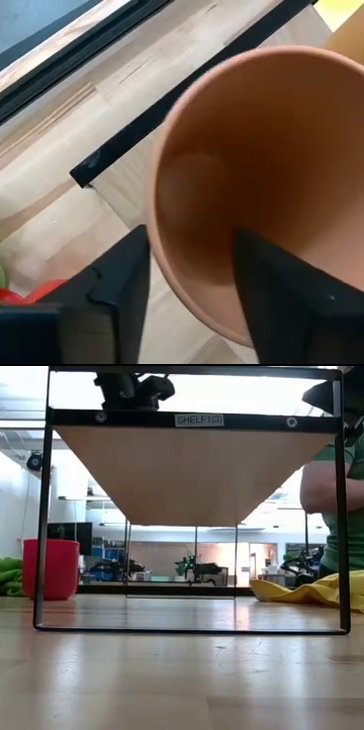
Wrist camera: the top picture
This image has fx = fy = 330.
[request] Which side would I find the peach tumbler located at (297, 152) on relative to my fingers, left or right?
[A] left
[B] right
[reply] B
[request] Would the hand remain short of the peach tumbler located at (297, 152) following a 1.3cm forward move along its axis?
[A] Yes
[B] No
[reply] A
